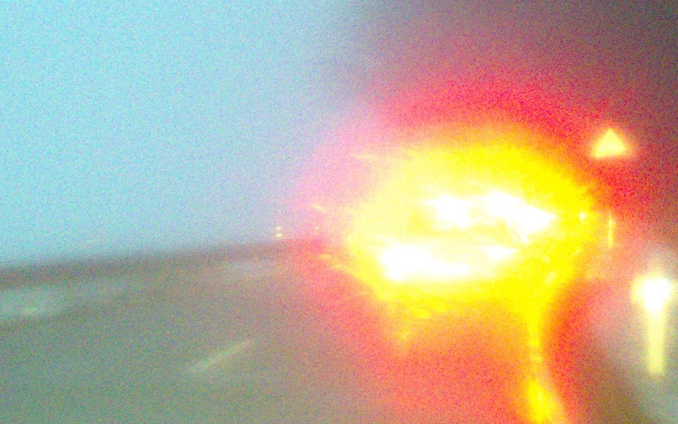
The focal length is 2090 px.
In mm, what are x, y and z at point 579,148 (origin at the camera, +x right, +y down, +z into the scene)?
(4899, -1272, 42609)

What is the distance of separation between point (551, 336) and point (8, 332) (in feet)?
20.1

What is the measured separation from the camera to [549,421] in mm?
14258

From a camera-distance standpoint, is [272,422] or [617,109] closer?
[272,422]

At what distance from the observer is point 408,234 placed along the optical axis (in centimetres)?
2798

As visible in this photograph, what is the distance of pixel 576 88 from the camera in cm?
4249

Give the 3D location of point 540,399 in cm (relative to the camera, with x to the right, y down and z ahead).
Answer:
(149, 137, 1545)

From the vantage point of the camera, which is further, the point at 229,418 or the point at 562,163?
the point at 562,163

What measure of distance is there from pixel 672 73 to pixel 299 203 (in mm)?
10864

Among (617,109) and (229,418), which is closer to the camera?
(229,418)

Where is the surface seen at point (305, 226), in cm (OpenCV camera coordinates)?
(-80, 34, 4955)

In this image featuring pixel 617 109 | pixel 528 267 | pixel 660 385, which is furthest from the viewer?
pixel 617 109

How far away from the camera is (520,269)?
2781 centimetres

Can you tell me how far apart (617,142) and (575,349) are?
23.3 meters

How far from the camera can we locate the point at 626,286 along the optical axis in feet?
55.2

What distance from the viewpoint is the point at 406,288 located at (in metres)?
28.0

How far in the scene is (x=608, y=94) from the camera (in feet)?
139

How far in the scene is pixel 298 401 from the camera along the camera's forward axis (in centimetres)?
1565

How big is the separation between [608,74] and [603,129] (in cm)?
109

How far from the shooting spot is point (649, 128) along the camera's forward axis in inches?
1669

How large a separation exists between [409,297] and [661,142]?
15.8 metres

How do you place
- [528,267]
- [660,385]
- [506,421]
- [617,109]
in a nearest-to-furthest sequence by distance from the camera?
[506,421] < [660,385] < [528,267] < [617,109]

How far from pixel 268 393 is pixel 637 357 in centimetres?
382
